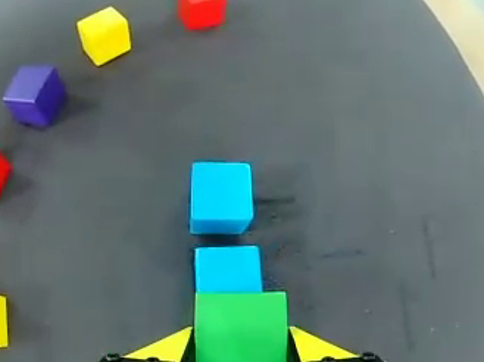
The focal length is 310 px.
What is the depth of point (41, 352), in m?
0.134
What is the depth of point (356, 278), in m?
0.182
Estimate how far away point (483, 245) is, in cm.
21.2
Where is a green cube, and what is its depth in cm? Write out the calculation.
Position in the image: (240, 334)
Edges: (194, 337), (287, 335)
Size in pixels = √((287 − 194)² + (337 − 335)²) = 93 px
True size ≈ 3.0 cm
Depth = focal length × true size / size in pixels = 310 × 3.0 / 93 = 10.0 cm
